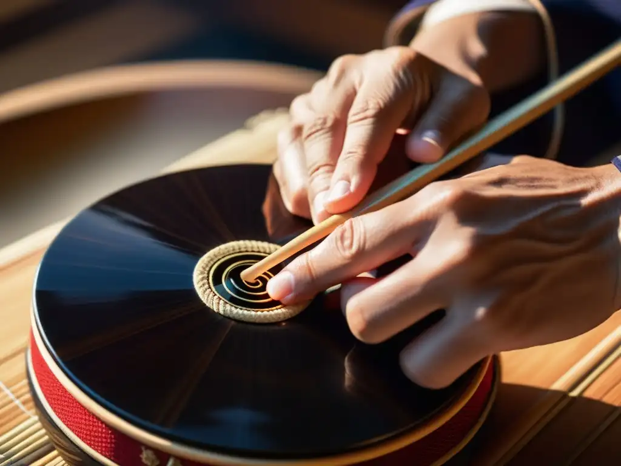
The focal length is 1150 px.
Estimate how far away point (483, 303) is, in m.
0.503
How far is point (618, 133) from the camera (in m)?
0.769
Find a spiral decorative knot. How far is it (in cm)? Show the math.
Pixel: (235, 289)
Opposite edges: (203, 256), (286, 318)
Apparent size = √((286 - 203)² + (318 - 256)²) = 104 px
Real size ≈ 5.0 cm
Depth = focal length × real size / apparent size = 1150 × 5.0 / 104 = 55.3 cm
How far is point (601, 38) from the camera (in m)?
0.745
